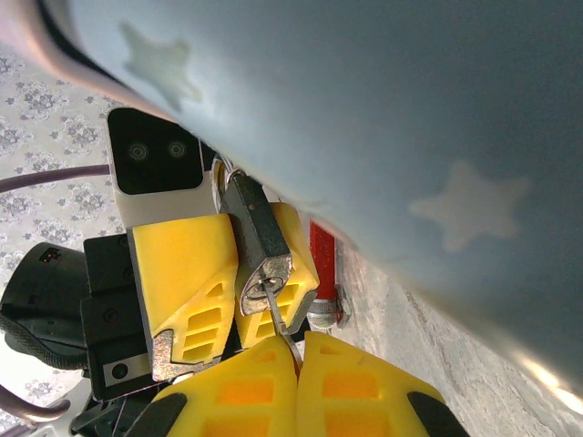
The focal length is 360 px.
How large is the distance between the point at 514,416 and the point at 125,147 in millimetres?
217

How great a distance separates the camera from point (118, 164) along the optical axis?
0.544ft

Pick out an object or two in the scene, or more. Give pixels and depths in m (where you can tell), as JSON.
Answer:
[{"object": "red cylinder", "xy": [322, 259], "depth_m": 0.533}, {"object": "cartoon-printed tin", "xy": [392, 137]}, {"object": "thin dark key", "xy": [283, 326]}, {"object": "padlock", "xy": [254, 225], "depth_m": 0.090}]

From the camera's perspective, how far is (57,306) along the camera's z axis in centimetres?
20.4

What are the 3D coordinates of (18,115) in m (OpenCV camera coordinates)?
(-0.464, -0.176, 0.596)

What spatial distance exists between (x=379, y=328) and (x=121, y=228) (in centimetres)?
49.2

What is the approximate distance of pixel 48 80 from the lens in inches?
23.44

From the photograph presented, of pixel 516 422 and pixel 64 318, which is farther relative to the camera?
pixel 64 318

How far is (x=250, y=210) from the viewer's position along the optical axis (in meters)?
0.092

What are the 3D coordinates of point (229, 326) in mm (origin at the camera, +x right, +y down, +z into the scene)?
(-21, 36, 119)

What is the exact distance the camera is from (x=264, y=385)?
2.77 inches

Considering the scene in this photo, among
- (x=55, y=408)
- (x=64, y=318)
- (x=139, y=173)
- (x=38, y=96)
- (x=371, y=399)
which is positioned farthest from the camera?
(x=38, y=96)

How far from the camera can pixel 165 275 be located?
101 millimetres

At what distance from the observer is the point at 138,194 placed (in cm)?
17.1

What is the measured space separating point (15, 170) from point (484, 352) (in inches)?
28.69

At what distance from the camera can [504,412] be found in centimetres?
16.7

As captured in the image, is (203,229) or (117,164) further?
(117,164)

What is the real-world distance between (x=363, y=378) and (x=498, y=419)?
0.147 m
